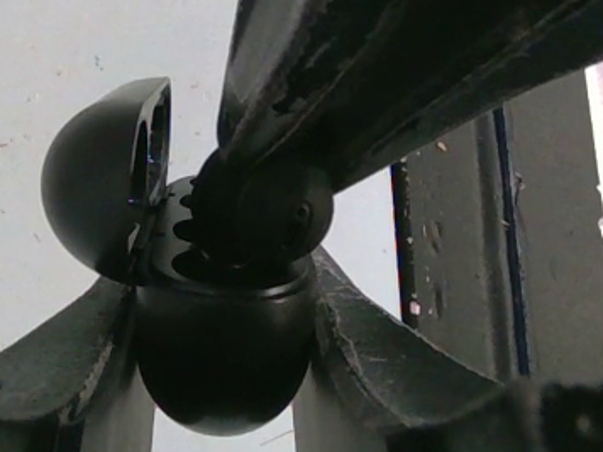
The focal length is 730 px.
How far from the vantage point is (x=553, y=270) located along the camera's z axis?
1.289ft

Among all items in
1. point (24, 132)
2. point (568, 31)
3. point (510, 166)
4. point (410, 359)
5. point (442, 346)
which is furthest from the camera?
point (510, 166)

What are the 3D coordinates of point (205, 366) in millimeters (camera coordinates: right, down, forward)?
(-12, 18, 93)

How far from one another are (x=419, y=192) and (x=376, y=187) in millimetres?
22

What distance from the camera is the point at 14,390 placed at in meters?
0.07

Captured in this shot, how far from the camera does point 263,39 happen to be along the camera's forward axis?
0.09 m

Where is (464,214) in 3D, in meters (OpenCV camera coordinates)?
(0.082, -0.007, 0.380)

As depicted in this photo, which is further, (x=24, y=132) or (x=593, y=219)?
(x=593, y=219)

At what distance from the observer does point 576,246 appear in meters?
0.40

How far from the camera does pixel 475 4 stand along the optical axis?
0.212 feet

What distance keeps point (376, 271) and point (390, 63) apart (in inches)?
11.45

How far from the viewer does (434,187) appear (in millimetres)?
376

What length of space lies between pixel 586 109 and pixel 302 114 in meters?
0.37

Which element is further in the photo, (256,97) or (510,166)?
(510,166)

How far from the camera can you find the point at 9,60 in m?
0.31

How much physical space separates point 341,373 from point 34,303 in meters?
0.25

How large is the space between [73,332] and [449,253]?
299 millimetres

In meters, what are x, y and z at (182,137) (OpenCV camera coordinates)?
(-0.056, -0.041, 0.332)

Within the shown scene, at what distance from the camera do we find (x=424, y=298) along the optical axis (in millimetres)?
365

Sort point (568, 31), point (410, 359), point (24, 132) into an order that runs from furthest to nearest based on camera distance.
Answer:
point (24, 132) > point (410, 359) > point (568, 31)

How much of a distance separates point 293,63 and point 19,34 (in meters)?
0.28

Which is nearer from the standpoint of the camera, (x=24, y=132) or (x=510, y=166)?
(x=24, y=132)

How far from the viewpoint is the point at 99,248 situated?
3.64 inches
